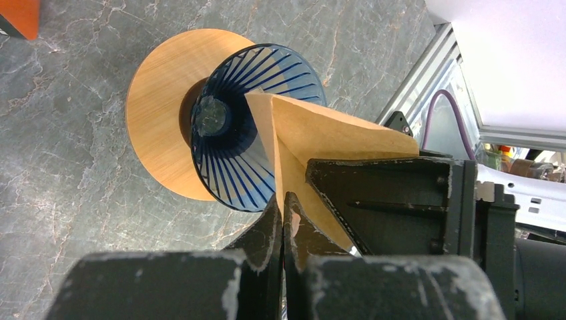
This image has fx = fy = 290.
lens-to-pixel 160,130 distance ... 7.2 inches
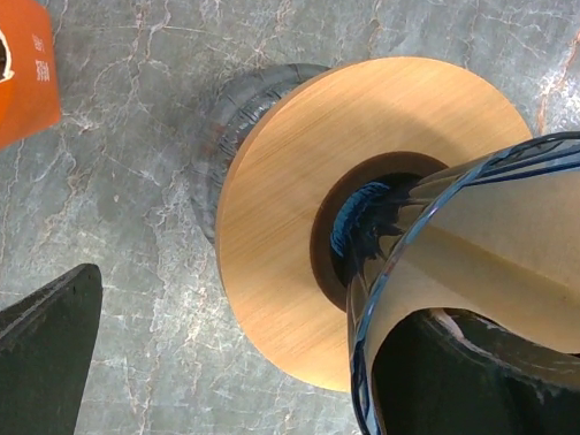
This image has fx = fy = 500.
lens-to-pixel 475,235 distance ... 5.1 inches
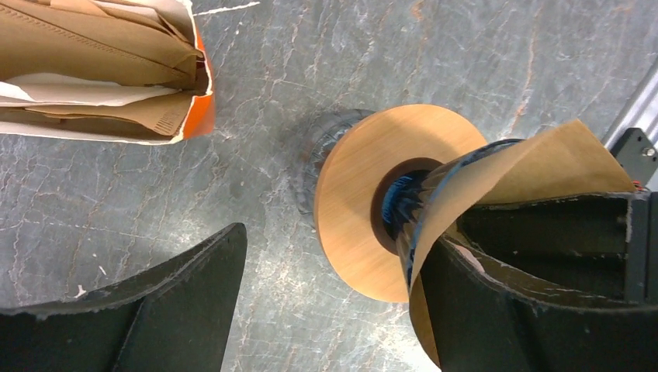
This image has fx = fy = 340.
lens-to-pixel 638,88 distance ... 15.1 inches
